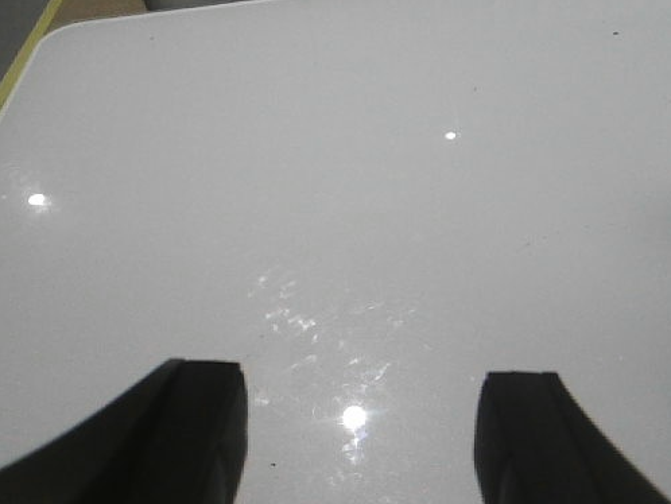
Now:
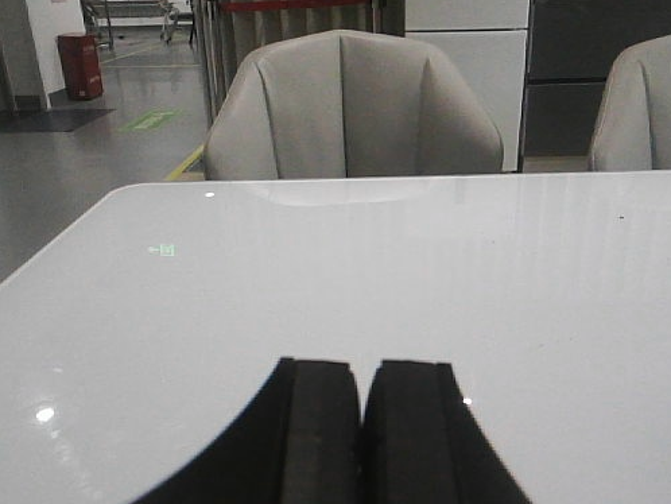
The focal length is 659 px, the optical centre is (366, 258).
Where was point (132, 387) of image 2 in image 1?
[118, 338]
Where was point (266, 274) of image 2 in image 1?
[232, 162]
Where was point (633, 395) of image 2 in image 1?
[620, 308]
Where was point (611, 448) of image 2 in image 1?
[595, 379]
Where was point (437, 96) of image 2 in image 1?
out of view
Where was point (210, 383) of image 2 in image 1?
[196, 327]
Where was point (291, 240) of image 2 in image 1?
[253, 105]
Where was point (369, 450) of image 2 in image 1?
on the gripper
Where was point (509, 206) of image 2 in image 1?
[493, 26]
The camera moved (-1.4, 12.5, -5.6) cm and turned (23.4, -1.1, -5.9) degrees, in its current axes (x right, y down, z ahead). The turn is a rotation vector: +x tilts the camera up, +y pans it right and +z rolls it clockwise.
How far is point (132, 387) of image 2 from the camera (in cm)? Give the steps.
In image 1: (118, 338)
Lens distortion: small
Without the rotation = (118, 338) rotated by (-23.4, 1.1, 5.9) degrees = (76, 610)
Shift in y = 610 - 387 = 223 px
Pixels from centre = 610 - 258 = 352 px
Depth = (focal length · move down - pixels from centre · move ahead) / shift = (659 · 12.5 - 352 · (-5.6)) / 223 = (8237.5 - (-1971.2)) / 223 = 10208.7 / 223 = 45.8 cm
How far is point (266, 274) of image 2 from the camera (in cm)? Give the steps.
In image 1: (232, 162)
Lens distortion: small
Without the rotation = (232, 162) rotated by (-23.4, 1.1, 5.9) degrees = (239, 422)
Shift in y = 422 - 274 = 148 px
Pixels from centre = 422 - 258 = 164 px
Depth = (focal length · move down - pixels from centre · move ahead) / shift = (659 · 12.5 - 164 · (-5.6)) / 148 = (8237.5 - (-918.4)) / 148 = 9155.9 / 148 = 61.9 cm
